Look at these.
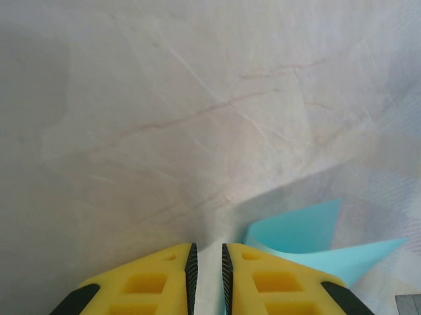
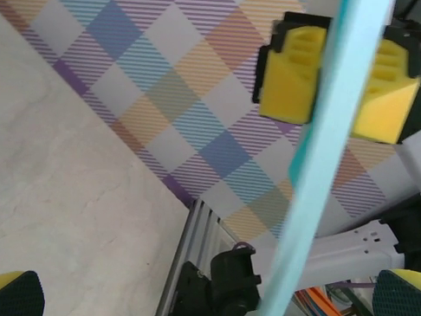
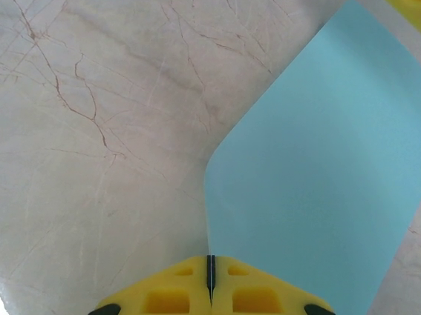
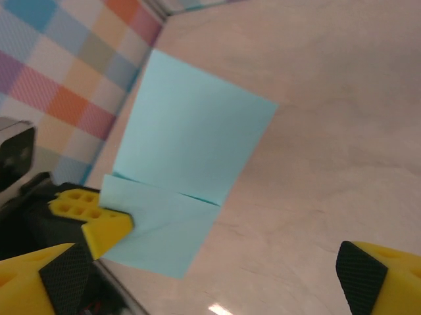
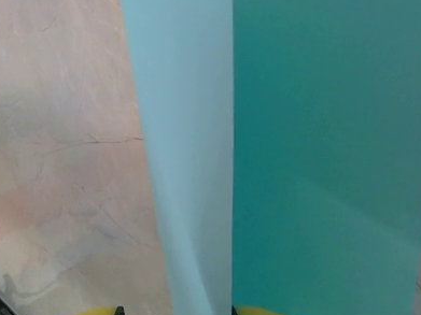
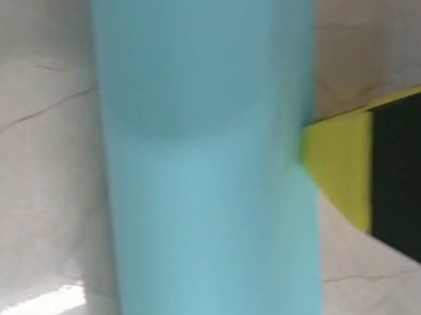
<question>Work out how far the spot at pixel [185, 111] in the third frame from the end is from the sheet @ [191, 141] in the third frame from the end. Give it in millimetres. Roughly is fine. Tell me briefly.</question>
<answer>Approximately 23 mm.</answer>
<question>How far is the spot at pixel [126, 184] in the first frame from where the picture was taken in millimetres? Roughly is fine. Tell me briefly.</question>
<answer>About 72 mm.</answer>
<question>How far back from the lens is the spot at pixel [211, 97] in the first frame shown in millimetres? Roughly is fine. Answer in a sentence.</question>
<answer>The spot at pixel [211, 97] in the first frame shown sits about 82 mm away.</answer>
